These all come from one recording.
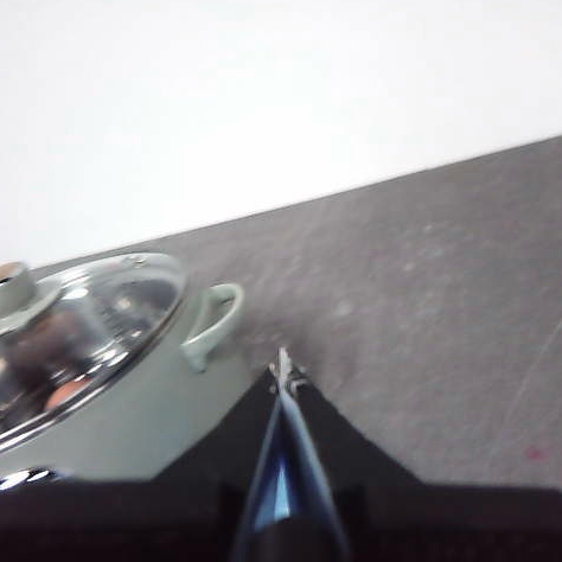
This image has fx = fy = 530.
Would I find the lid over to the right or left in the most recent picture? left
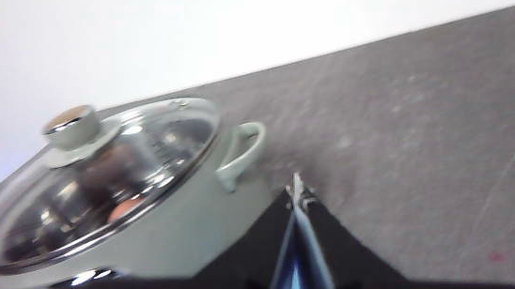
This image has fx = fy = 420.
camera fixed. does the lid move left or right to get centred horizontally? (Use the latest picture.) right
